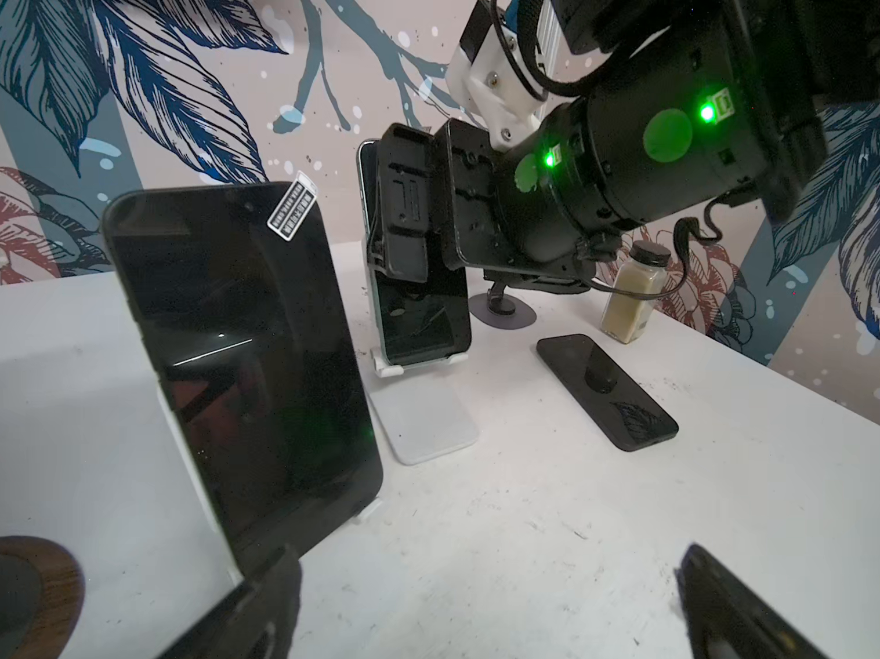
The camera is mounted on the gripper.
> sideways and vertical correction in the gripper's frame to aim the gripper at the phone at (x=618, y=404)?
right 12.6 cm / down 12.5 cm
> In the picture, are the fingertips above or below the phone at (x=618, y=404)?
below
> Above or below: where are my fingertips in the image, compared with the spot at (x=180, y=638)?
above
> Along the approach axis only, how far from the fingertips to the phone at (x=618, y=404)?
about 23.6 cm
